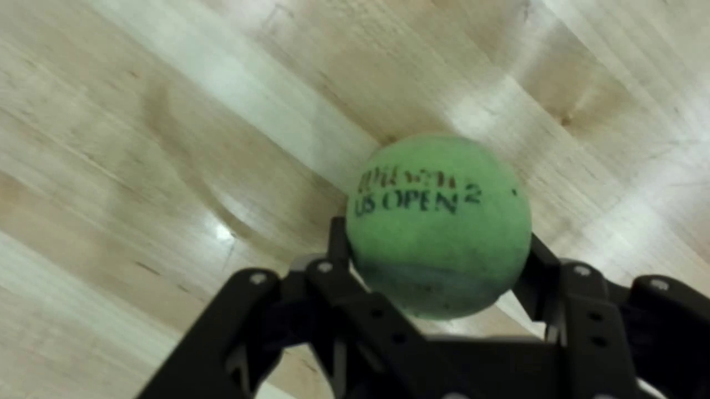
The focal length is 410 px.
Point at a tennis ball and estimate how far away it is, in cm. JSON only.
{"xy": [438, 221], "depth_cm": 11.5}
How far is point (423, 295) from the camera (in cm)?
12.1
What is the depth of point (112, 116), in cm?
16.3
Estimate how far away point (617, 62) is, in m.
0.16
